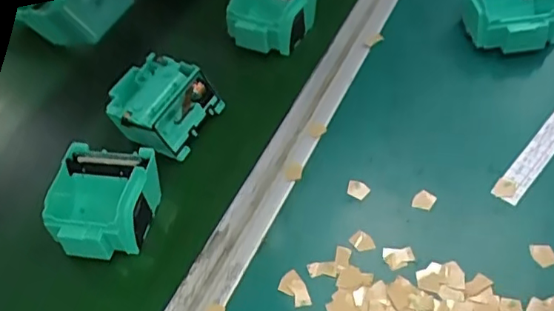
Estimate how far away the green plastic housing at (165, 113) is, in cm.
48.8
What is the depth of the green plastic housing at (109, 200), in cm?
43.1
